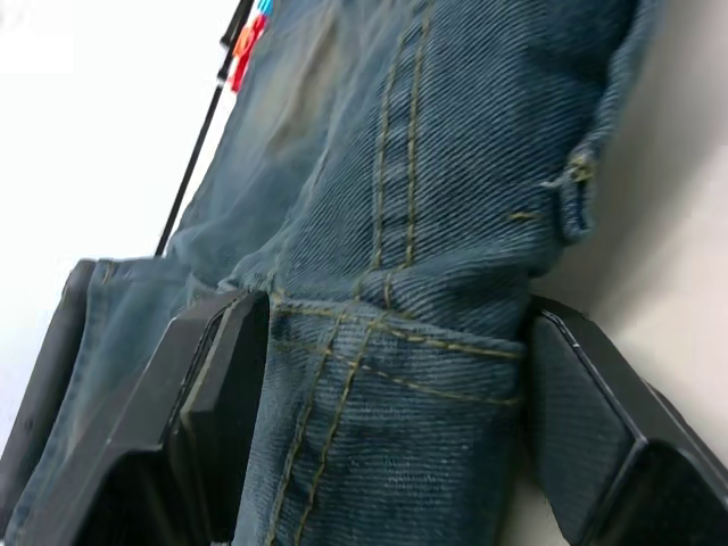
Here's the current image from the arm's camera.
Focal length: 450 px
quick q: pixel (629, 38) farther from cam than pixel (182, 394)?
1) Yes
2) No
1) Yes

Determine the distance from pixel (585, 458) to pixel (629, 38).
1) 3.5 centimetres
2) 7.5 centimetres
3) 15.7 centimetres
4) 33.1 centimetres
2) 7.5 centimetres

How far away does pixel (199, 345) sit from the point where this was shot?
1) 6.9 centimetres
2) 3.7 centimetres
3) 12.9 centimetres
4) 2.0 centimetres
1) 6.9 centimetres

Now find how far pixel (248, 304) is from pixel (487, 250).
1) 2.9 centimetres
2) 4.6 centimetres
2) 4.6 centimetres

Pixel (487, 250) is how far from the camera?
1) 7.9 centimetres
2) 3.9 centimetres
1) 7.9 centimetres

